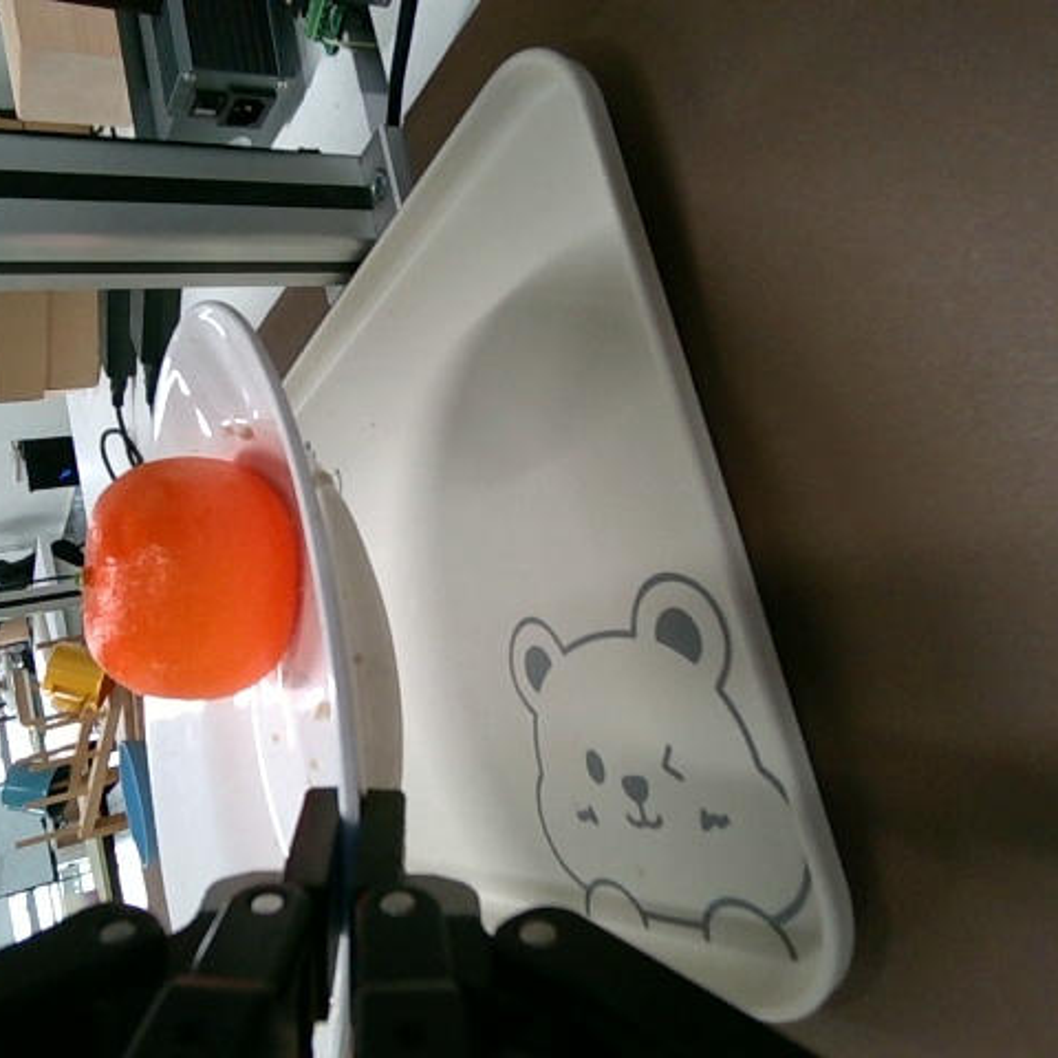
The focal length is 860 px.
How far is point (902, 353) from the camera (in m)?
0.168
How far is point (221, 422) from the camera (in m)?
0.240
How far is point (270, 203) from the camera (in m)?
0.319
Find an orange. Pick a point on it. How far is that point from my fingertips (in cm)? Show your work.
Where the fingertips would meet: at (359, 843), depth ~ 16.4 cm
Orange: at (192, 538), depth ~ 21.2 cm
Ahead = object depth - fingertip depth = 21.2 - 16.4 = 4.8 cm
Right of the fingertips ~ -4.5 cm
Down from the fingertips ~ -5.8 cm
Distance = sqrt(ahead**2 + right**2 + down**2) = sqrt(4.8**2 + (-4.5)**2 + (-5.8)**2) = 8.8 cm
